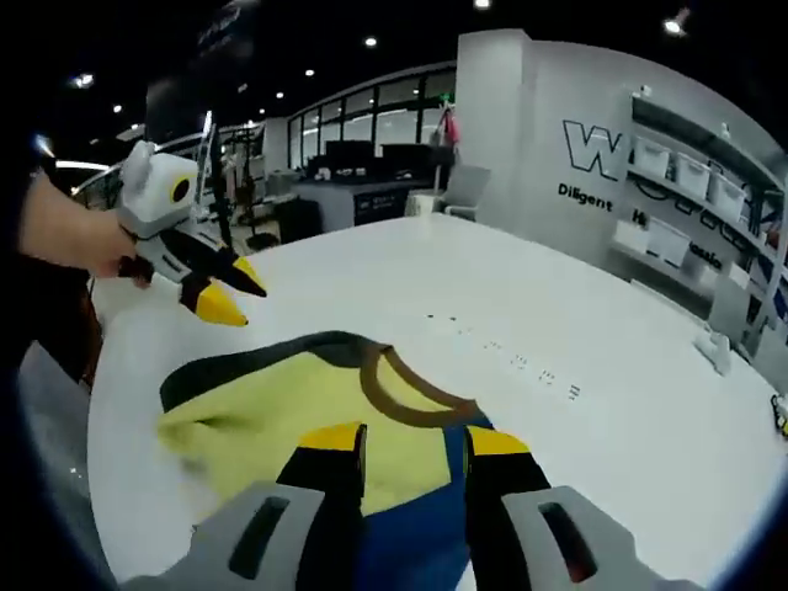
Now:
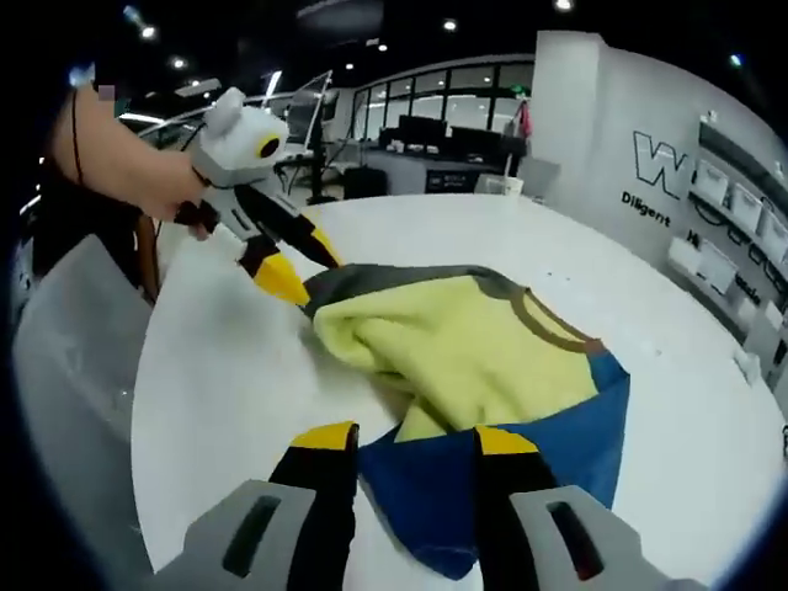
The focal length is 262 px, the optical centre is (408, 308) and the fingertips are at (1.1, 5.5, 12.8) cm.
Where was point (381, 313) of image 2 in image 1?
[211, 415]
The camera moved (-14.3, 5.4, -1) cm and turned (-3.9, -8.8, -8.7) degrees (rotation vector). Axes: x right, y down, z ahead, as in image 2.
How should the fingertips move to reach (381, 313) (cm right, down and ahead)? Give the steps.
Same point in image 1: (211, 415)
Lens distortion: too large to triangulate
Depth ≈ 20.4 cm
Right of the camera = (x - centre x) × depth / focal length = (381 - 408) × 20.4 / 262 = -2.1 cm
Down from the camera = (y - centre y) × depth / focal length = (313 - 308) × 20.4 / 262 = 0.4 cm
From the fingertips = (right, down, depth) - fingertips = (-2.1, 0.4, 20.4) - (1.1, 5.5, 12.8) = (-3.2, -5.1, 7.6) cm
If I closed now, would that point be between the fingertips? no
